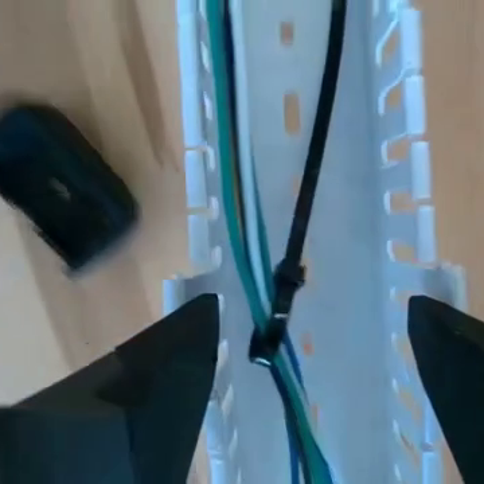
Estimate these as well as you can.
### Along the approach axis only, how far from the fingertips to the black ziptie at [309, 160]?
Estimated 9cm.

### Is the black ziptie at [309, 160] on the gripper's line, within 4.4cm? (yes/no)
Yes.

